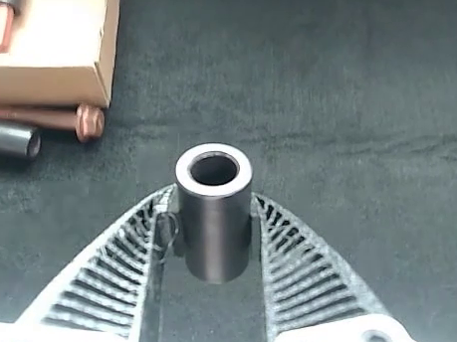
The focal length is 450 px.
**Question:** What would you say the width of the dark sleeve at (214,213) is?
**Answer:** Close to 1.8cm.

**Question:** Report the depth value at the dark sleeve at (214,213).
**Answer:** It's roughly 11.1cm from the lens.

